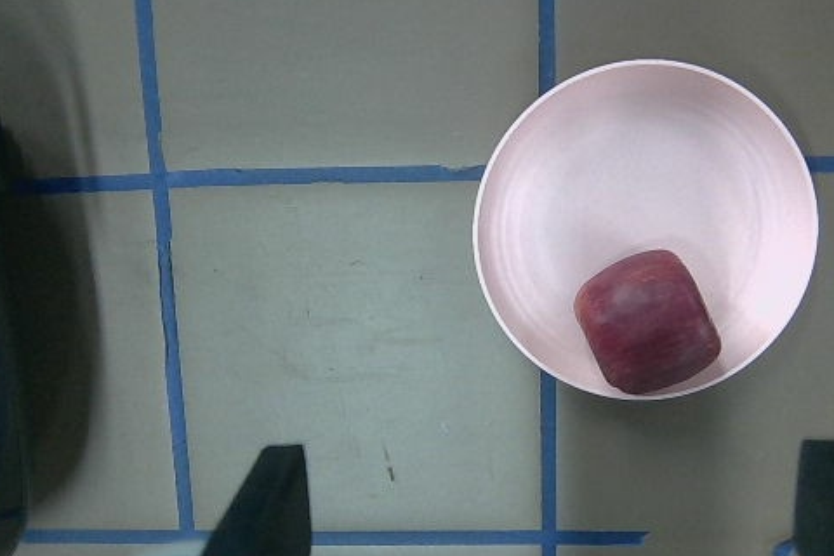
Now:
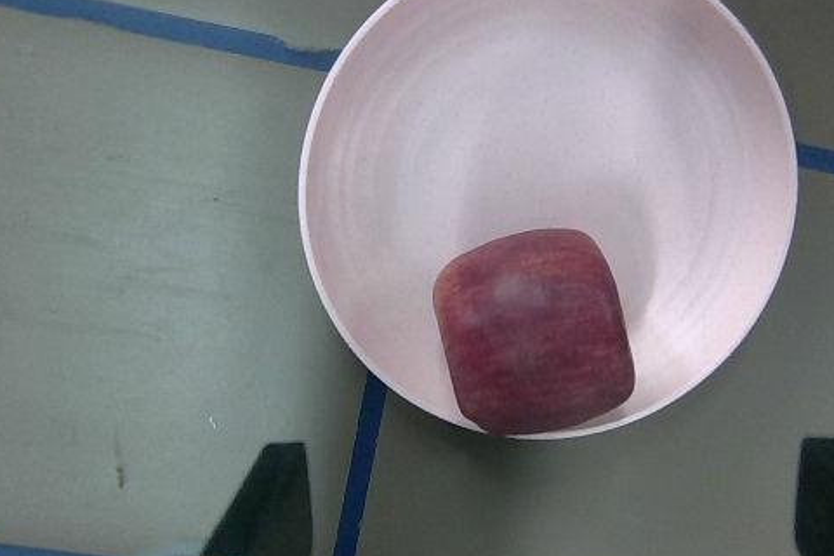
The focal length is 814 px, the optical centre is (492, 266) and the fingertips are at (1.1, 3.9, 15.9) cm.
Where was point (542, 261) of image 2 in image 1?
[641, 273]
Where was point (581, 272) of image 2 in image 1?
[667, 274]
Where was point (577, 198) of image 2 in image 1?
[659, 228]
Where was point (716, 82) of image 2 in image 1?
[742, 130]
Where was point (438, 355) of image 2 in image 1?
[586, 350]
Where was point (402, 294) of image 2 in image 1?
[554, 315]
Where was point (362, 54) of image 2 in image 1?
[499, 165]
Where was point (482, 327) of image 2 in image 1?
[609, 322]
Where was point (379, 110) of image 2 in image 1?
[515, 197]
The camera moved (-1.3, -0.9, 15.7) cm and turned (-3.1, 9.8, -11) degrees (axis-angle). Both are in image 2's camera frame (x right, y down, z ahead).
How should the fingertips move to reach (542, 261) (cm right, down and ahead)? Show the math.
Same point in image 1: (641, 273)
Lens distortion: small
With the camera's turn undone = (641, 273) rotated by (3.1, -9.8, 11) degrees = (501, 244)
Parallax in x = 501 - 542 = -41 px
Pixels from centre = 501 - 492 = 9 px
Depth = (focal length · move right - pixels from centre · move ahead) / parallax = (814 · (-1.3) - 9 · 15.7) / (-41) = (-1058.2 - 141.3) / (-41) = -1199.5 / (-41) = 29.3 cm
Right of the camera = (x - centre x) · depth / focal length = (542 - 492) · 29.3 / 814 = 1.8 cm
Down from the camera = (y - centre y) · depth / focal length = (261 - 266) · 29.3 / 814 = -0.2 cm
Offset = (right, down, depth) - fingertips = (1.8, -0.2, 29.3) - (1.1, 3.9, 15.9) = (0.7, -4.1, 13.4) cm
If I closed now, would that point be between the fingertips? no
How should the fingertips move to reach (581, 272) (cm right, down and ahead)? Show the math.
Same point in image 1: (667, 274)
Lens distortion: small
With the camera's turn undone = (667, 274) rotated by (3.1, -9.8, 11) degrees = (526, 250)
Parallax in x = 526 - 581 = -55 px
Pixels from centre = 526 - 492 = 34 px
Depth = (focal length · move right - pixels from centre · move ahead) / parallax = (814 · (-1.3) - 34 · 15.7) / (-55) = (-1058.2 - 533.8) / (-55) = -1592 / (-55) = 28.9 cm
Right of the camera = (x - centre x) · depth / focal length = (581 - 492) · 28.9 / 814 = 3.2 cm
Down from the camera = (y - centre y) · depth / focal length = (272 - 266) · 28.9 / 814 = 0.2 cm
Offset = (right, down, depth) - fingertips = (3.2, 0.2, 28.9) - (1.1, 3.9, 15.9) = (2.1, -3.7, 13.0) cm
If I closed now, would that point be between the fingertips? no
